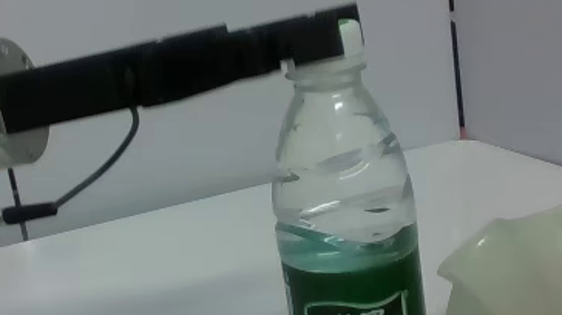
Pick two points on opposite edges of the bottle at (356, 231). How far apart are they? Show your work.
True size ≈ 5.8 cm
Edges: (278, 240), (415, 225)
Size in the image = √((415 - 278)² + (240 - 225)²) = 138 px
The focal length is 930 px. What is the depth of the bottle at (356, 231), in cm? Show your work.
Distance = focal length · true size / size in the image = 930 · 5.8 / 138 = 39.1 cm
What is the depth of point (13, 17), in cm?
75.4
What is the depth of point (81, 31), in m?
0.771
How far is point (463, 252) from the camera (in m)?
0.447
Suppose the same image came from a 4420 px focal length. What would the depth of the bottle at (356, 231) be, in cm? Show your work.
Distance = focal length · true size / size in the image = 4420 · 5.8 / 138 = 185.8 cm
